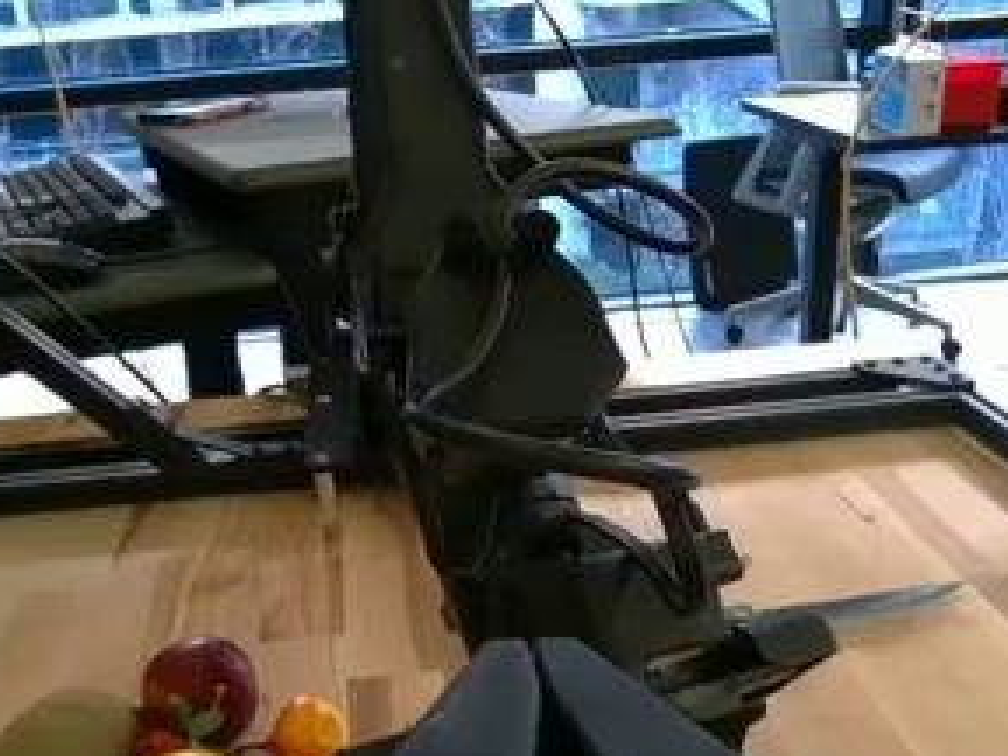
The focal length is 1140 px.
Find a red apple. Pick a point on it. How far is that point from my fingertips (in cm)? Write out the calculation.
Where the fingertips would meet: at (547, 674), depth ~ 10.9 cm
Red apple: at (201, 694), depth ~ 45.3 cm
Ahead = object depth - fingertip depth = 45.3 - 10.9 = 34.4 cm
Right of the fingertips ~ -10.5 cm
Down from the fingertips ~ 6.7 cm
Distance = sqrt(ahead**2 + right**2 + down**2) = sqrt(34.4**2 + (-10.5)**2 + 6.7**2) = 36.6 cm
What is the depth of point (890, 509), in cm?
63.6
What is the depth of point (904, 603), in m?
0.543
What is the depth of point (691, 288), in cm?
357.0
